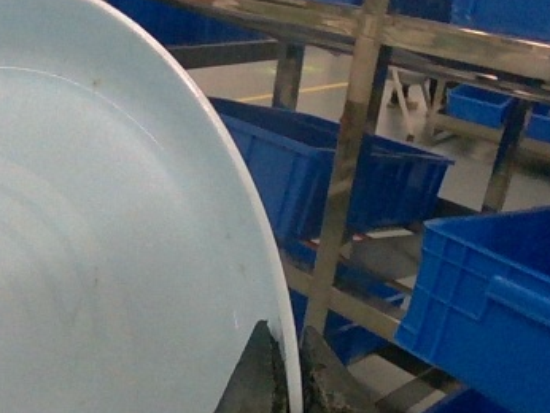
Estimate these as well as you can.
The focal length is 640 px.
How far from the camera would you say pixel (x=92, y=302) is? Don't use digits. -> Five inches.
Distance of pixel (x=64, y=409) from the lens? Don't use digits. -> Five inches.
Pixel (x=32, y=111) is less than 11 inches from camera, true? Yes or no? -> Yes.
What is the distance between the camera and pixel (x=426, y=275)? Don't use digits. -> Thirty-two inches.
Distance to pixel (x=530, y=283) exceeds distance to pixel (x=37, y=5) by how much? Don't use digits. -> Twenty-three inches.
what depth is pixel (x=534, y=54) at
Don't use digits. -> Twenty-nine inches.
